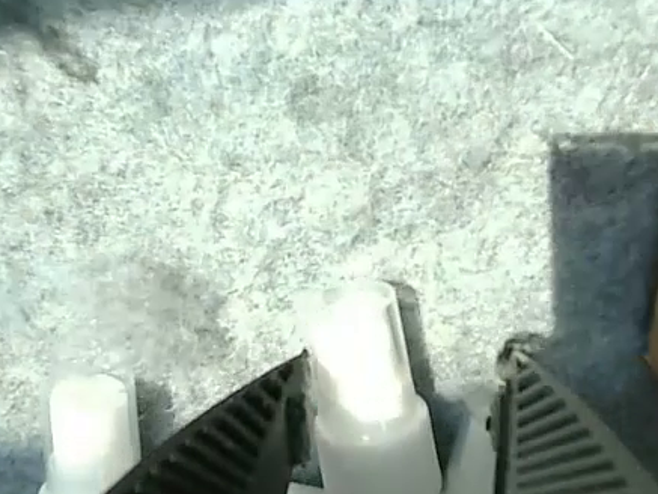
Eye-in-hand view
what depth is the spot at pixel <151, 214> at
Answer: 126 mm
For this image, determine the depth of the spot at pixel <109, 67>.
Answer: 118 mm
Checking: how far is the spot at pixel <648, 282> from my camera right now?
Answer: 123 mm
What's the 3D distance the spot at pixel <109, 67> to the spot at pixel <151, 214>?
Answer: 26 mm
Kindly provide the distance between the spot at pixel <417, 448> and the spot at pixel <404, 378>.
Answer: 13 mm
Judging from the image, how far is the spot at pixel <327, 176> from the spot at pixel <648, 282>?
Answer: 61 mm
